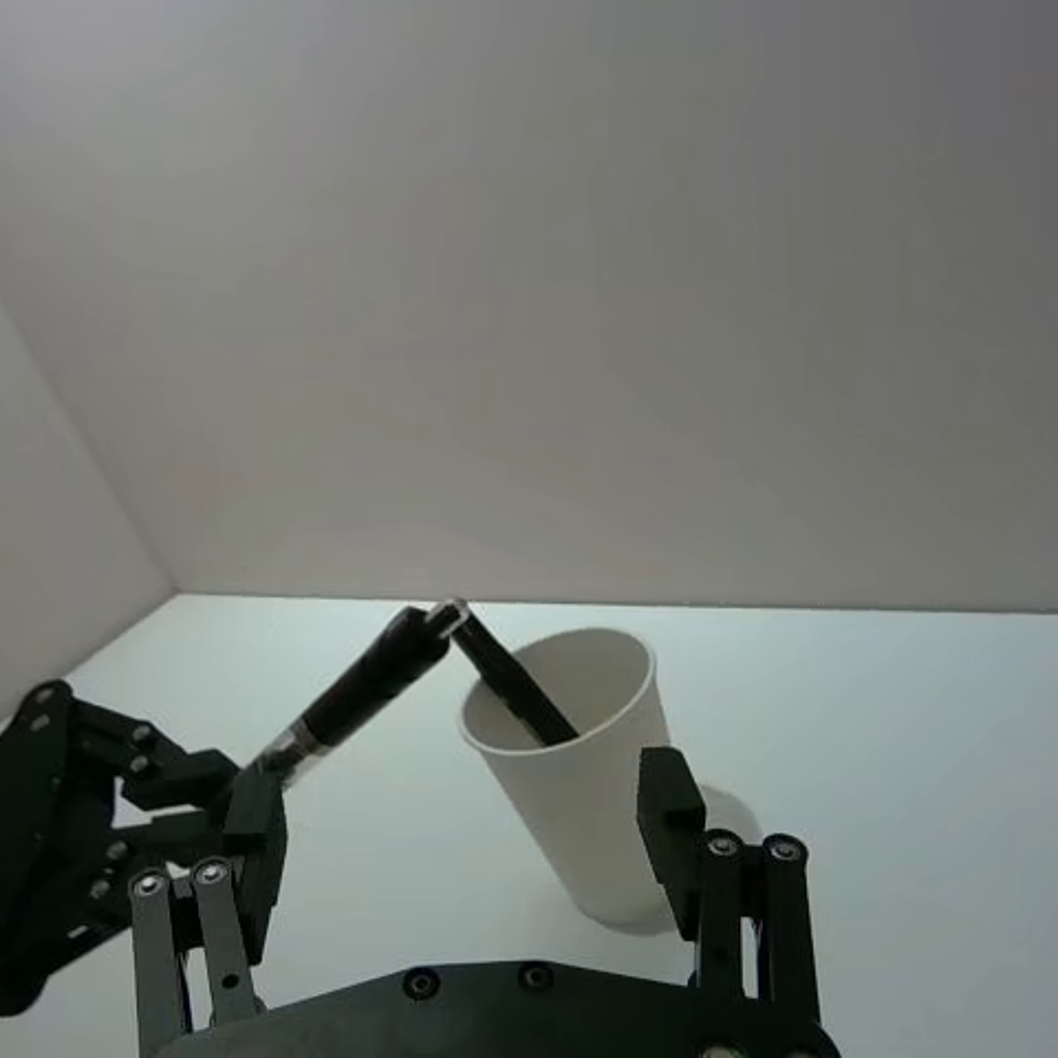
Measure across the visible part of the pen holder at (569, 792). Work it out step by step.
Physical size ≈ 13.2 cm
Opposite edges: (548, 637), (596, 920)
Size in the image = √((596 - 548)² + (920 - 637)²) = 287 px
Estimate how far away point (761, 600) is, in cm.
57.1
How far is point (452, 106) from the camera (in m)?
0.506
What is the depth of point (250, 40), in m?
0.563
